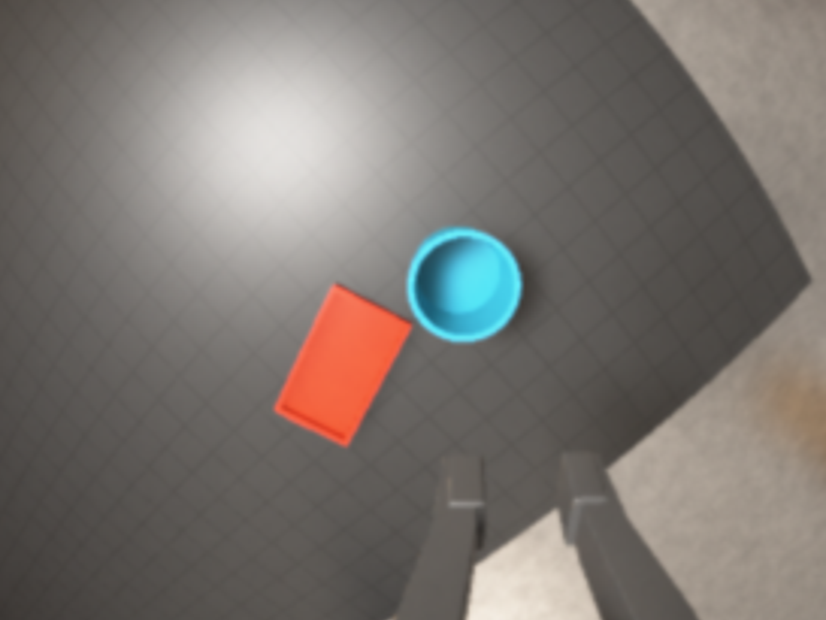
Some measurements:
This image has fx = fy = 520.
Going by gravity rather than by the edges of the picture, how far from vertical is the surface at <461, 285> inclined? 90°
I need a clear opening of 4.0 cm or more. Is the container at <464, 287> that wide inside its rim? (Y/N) Y
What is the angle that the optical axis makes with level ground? 77°
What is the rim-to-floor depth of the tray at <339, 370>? 0.8 cm
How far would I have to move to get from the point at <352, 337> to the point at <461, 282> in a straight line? 8.2 cm
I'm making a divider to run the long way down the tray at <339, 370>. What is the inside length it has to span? 9.4 cm
